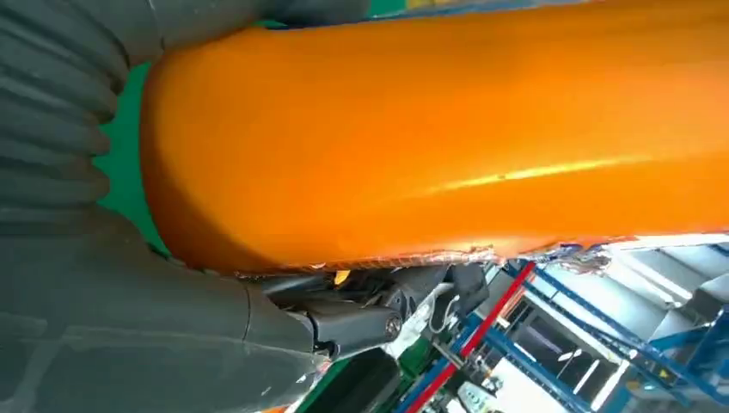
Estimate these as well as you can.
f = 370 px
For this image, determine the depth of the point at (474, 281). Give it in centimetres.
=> Approximately 103.2 cm.
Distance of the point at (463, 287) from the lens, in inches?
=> Approximately 40.6 in.
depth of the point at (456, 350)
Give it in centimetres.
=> Approximately 235.8 cm.
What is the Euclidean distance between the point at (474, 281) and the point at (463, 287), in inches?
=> Approximately 1.4 in.
